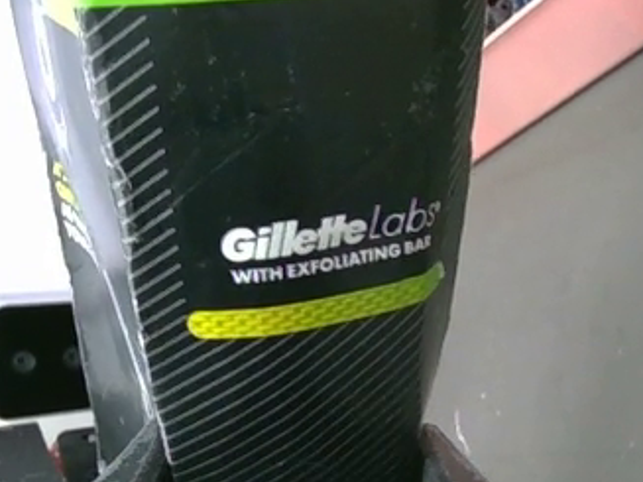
depth of the surface at (565, 0)
Measure in cm. A rough figure will do.

50

Which object, the surface at (22, 443) or the surface at (343, 128), has more distance to the camera?

surface at (22, 443)

Range to the surface at (404, 242)? Measure in cm. A rough figure will do.

10

How far from the camera would you say the surface at (276, 298) is? Measure in cm. A rough figure will do.

10

camera to the surface at (594, 284) distance pls
Measure in cm. A rough figure will do.

45

Need depth of the surface at (634, 95) from the camera. Measure in cm. A rough figure will do.

51

